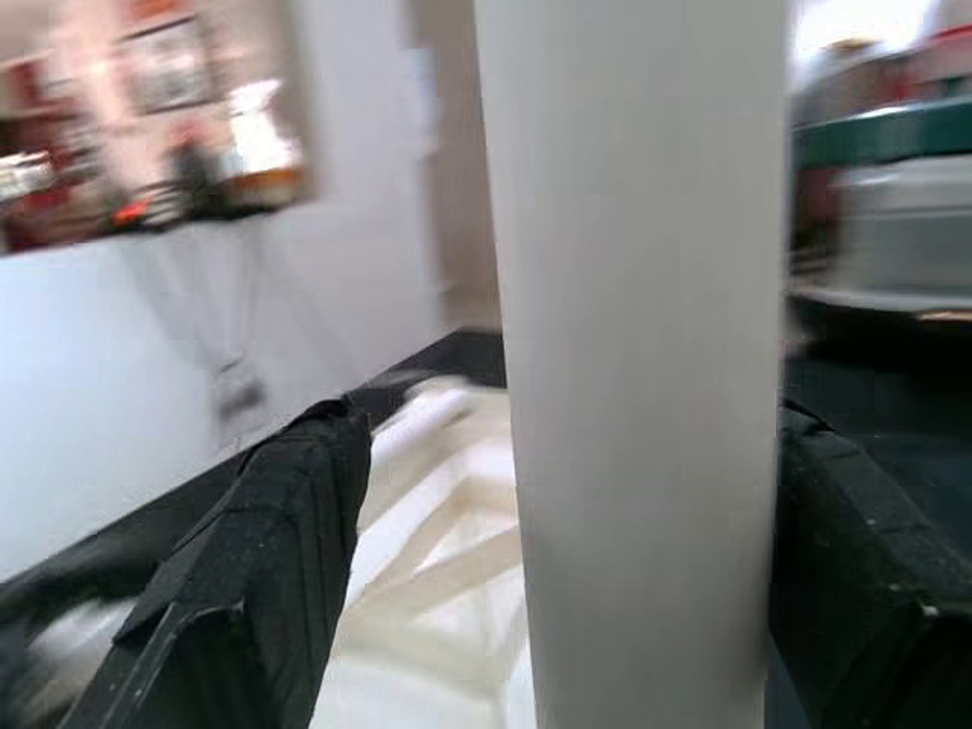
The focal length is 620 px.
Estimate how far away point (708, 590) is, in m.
0.072
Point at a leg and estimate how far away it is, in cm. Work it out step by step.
Position in the image: (637, 366)
Edges: (508, 364), (779, 364)
Apparent size = 779 - 508 = 271 px
True size ≈ 3.1 cm
Depth = focal length · true size / apparent size = 620 · 3.1 / 271 = 7.1 cm
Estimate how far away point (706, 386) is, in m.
0.066
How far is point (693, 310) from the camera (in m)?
0.064
